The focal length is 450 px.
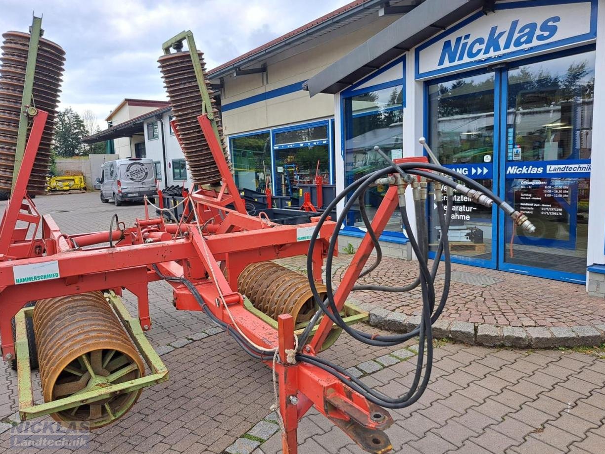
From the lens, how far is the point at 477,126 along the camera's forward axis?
20.2 feet

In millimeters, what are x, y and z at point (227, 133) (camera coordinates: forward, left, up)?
(15145, 2482, 3092)

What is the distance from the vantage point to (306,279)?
3.73m

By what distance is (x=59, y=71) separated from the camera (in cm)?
513

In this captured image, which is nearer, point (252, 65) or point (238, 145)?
point (252, 65)

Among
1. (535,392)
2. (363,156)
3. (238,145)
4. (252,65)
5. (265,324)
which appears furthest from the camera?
(238,145)

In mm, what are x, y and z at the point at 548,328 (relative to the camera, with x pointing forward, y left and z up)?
(4041, -2212, -911)

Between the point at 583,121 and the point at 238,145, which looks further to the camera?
the point at 238,145

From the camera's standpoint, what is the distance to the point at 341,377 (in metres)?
2.15

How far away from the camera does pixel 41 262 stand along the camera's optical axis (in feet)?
9.33

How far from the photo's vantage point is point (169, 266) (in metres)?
3.99

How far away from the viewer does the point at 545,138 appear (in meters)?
5.43

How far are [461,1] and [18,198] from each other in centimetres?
536

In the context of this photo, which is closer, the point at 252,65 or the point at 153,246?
the point at 153,246

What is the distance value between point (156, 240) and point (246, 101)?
9.92 m

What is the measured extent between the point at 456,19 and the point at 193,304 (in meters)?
4.86

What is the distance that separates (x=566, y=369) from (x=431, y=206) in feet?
11.5

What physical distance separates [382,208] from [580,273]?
4226 millimetres

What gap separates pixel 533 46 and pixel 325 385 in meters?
4.89

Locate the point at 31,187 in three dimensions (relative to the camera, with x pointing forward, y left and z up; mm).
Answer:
(5084, 3006, 439)

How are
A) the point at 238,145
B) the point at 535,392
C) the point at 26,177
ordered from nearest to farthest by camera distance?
the point at 535,392
the point at 26,177
the point at 238,145

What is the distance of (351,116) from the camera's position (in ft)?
25.7

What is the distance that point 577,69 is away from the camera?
202 inches
